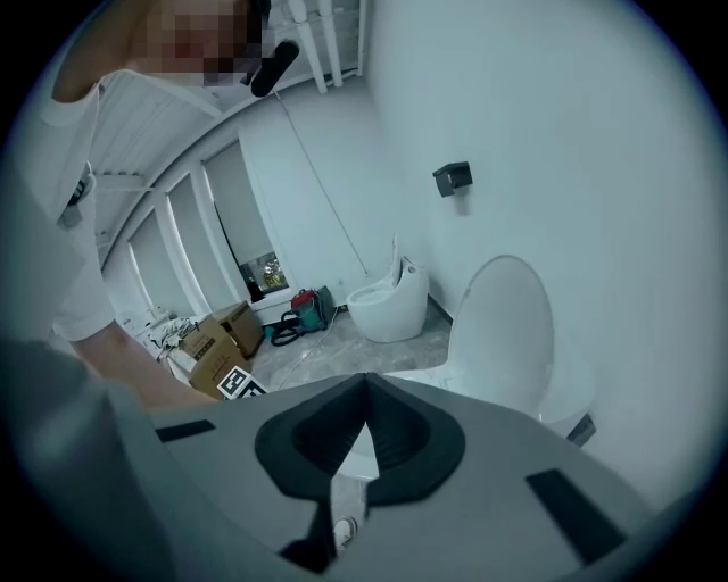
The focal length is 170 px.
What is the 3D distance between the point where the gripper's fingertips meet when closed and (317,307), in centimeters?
178.3

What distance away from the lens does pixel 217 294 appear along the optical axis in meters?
2.01

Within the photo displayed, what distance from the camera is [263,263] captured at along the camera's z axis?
6.964ft

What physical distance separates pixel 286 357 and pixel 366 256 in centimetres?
135.4

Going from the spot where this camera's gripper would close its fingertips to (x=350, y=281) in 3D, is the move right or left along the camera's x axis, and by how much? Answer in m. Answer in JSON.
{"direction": "left", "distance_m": 0.127}

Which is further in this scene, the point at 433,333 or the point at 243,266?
the point at 243,266

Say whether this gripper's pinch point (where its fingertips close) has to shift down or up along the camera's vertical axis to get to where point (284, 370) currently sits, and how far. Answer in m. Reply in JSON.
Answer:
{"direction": "down", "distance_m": 0.697}

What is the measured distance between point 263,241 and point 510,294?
7.762 ft

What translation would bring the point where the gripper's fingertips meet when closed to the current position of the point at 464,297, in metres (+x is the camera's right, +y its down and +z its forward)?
(0.290, -0.022, 0.327)

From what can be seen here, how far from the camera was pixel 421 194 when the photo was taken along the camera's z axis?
1194 millimetres

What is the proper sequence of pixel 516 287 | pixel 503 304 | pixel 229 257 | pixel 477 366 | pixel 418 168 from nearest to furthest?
1. pixel 516 287
2. pixel 503 304
3. pixel 477 366
4. pixel 418 168
5. pixel 229 257

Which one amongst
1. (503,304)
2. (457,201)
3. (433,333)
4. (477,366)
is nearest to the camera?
(503,304)

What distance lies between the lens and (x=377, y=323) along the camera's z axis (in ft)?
4.15

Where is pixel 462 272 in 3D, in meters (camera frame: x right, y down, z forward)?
(0.612, -0.085, 0.962)

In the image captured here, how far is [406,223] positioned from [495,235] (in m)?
1.25

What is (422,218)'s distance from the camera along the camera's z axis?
1336mm

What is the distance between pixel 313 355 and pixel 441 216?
60.01 inches

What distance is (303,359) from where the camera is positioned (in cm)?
144.2

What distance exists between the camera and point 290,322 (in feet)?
6.61

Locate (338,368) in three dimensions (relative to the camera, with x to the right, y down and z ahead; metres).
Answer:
(-0.183, 0.636, 1.235)

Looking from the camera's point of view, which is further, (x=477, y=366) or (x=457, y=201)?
(x=457, y=201)

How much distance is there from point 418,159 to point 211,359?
6.967ft

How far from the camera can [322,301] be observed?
186.0 centimetres

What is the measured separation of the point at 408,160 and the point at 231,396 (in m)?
1.65

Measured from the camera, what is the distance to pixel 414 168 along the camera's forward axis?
1.13 m

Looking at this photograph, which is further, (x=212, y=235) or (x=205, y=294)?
(x=205, y=294)

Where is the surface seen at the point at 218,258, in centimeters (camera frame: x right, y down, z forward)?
(-184.9, -35.5, 182.3)
